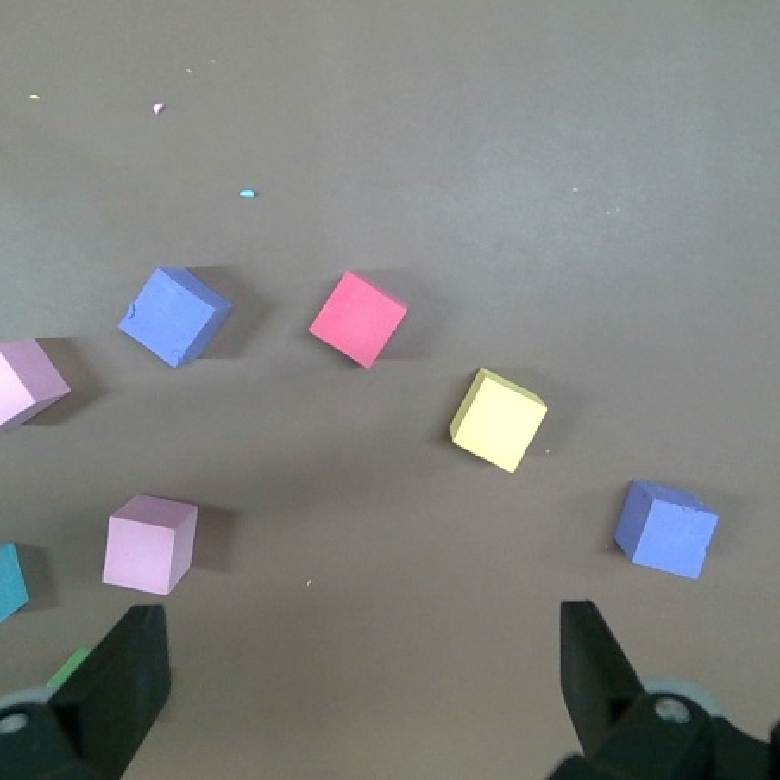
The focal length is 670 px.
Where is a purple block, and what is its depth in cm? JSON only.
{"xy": [666, 528], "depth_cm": 56.2}
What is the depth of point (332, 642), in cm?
64.9
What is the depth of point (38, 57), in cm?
58.4
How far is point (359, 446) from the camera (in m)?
0.622
